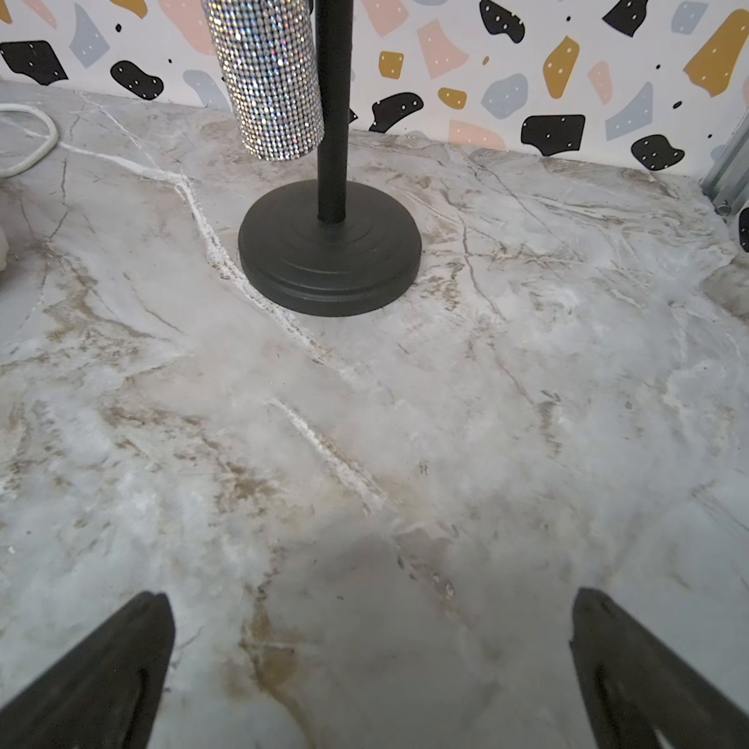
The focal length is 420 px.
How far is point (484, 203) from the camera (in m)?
0.315
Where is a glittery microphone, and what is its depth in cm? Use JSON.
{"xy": [262, 32], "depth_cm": 15.1}
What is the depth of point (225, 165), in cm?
31.9
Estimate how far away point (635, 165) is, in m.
0.401
